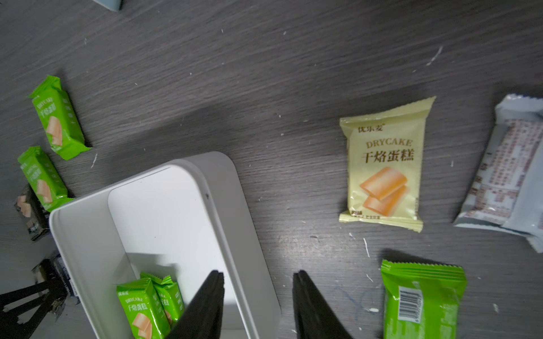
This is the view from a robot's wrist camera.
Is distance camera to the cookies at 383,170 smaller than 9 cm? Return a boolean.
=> false
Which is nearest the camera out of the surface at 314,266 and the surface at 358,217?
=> surface at 358,217
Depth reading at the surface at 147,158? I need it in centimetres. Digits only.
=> 21.3
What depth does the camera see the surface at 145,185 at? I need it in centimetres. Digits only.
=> 20.9
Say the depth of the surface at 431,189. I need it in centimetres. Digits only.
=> 13.9
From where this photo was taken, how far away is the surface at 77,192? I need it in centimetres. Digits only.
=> 26.3
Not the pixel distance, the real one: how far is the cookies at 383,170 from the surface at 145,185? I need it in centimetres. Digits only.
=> 22.7
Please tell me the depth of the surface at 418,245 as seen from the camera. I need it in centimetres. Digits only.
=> 14.9
